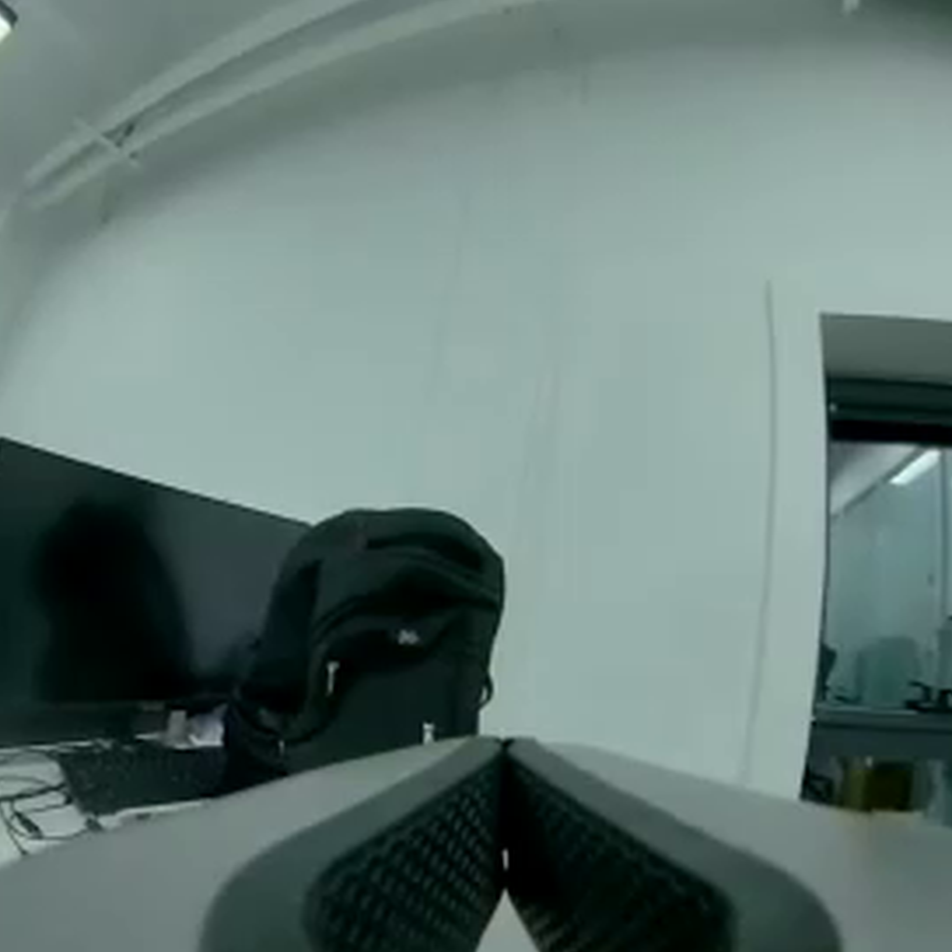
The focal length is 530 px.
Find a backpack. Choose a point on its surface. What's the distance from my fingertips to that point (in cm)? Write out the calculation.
Where the fingertips would meet: pixel (520, 728), depth ≈ 11.0 cm
Backpack: pixel (376, 649), depth ≈ 58.8 cm
Ahead = object depth − fingertip depth = 58.8 − 11.0 = 47.8 cm
Right of the fingertips ≈ -13.3 cm
Down from the fingertips ≈ 13.5 cm
Total distance = √(ahead² + right² + down²) = √(47.8² + (-13.3)² + 13.5²) = 51.4 cm
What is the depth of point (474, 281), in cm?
133.6
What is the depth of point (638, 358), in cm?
112.0
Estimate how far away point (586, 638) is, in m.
1.00
